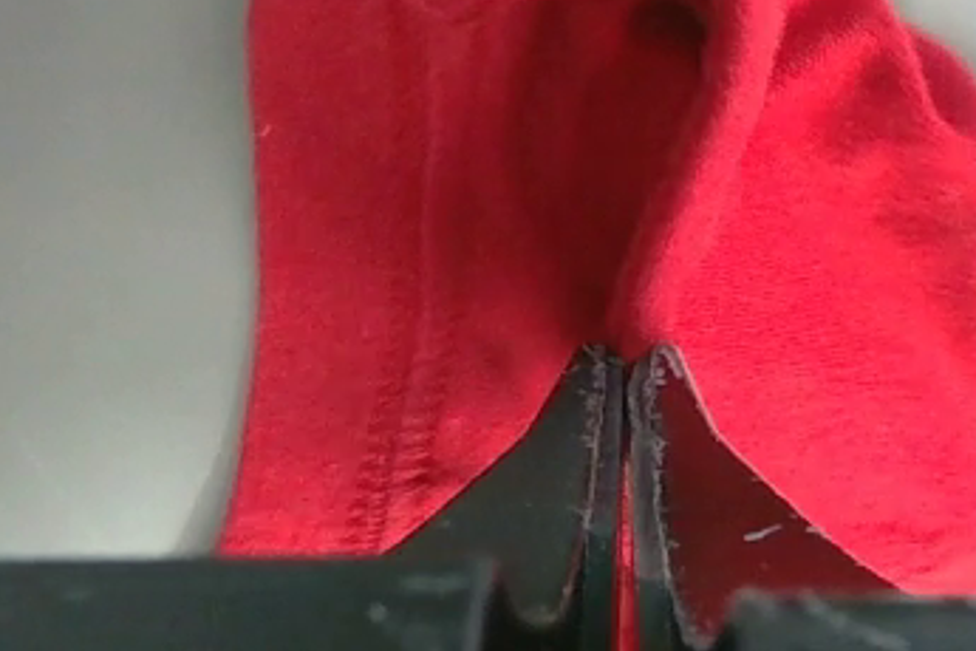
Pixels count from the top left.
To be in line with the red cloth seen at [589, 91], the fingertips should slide 0.5 cm to the left.
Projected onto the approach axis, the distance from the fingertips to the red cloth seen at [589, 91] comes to 2.0 cm.
